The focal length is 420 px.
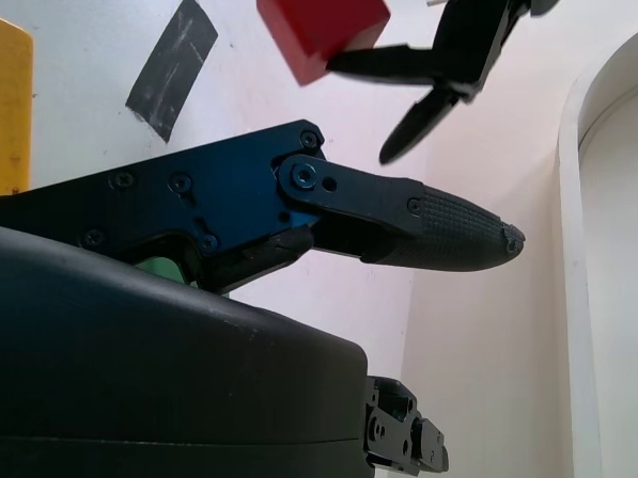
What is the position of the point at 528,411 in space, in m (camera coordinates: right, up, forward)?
(0.288, -0.237, 0.561)

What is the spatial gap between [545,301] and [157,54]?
1.946 feet

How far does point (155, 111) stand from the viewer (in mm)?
227

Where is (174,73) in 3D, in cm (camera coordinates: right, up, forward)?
(-8.1, 9.3, 23.8)

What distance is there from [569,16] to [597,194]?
0.383 meters

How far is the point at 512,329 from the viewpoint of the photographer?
60.8 cm

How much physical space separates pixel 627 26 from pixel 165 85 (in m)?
0.877

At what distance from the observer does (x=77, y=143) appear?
188 millimetres

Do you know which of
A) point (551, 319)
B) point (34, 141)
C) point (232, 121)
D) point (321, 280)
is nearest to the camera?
point (34, 141)

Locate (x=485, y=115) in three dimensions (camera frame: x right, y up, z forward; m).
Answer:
(0.323, 0.239, 0.803)

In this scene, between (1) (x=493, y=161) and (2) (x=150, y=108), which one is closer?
(2) (x=150, y=108)

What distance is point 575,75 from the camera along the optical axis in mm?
753

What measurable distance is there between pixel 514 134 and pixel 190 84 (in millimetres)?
678

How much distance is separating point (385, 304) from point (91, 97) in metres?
0.468

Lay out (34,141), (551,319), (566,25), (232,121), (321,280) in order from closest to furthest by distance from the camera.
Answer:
(34,141) → (232,121) → (321,280) → (551,319) → (566,25)

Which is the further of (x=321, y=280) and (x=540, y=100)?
(x=540, y=100)

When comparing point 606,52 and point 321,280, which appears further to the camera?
point 606,52

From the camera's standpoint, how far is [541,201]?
68.8cm

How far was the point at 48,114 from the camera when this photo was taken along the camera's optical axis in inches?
6.93

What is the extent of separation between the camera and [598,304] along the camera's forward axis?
24.48 inches

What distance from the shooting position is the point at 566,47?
0.782m

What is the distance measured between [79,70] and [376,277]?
1.399 feet

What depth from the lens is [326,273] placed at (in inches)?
17.09
